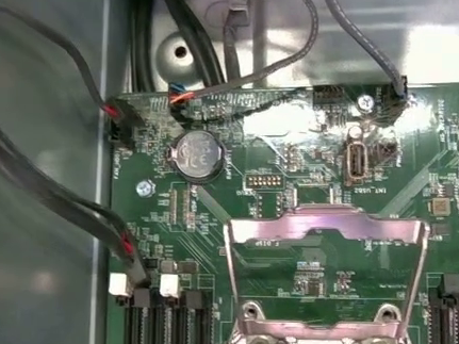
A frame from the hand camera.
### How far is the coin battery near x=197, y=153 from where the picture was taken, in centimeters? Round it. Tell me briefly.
The distance from the camera to the coin battery near x=197, y=153 is 18 cm.

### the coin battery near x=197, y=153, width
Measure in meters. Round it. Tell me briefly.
To fit around the coin battery near x=197, y=153, the fingers should spread 0.02 m.

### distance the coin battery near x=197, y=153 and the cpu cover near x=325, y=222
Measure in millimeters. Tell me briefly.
distance from the coin battery near x=197, y=153 to the cpu cover near x=325, y=222 is roughly 74 mm

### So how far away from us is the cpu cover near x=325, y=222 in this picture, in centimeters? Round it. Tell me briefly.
The cpu cover near x=325, y=222 appears at a camera distance of 13 cm.

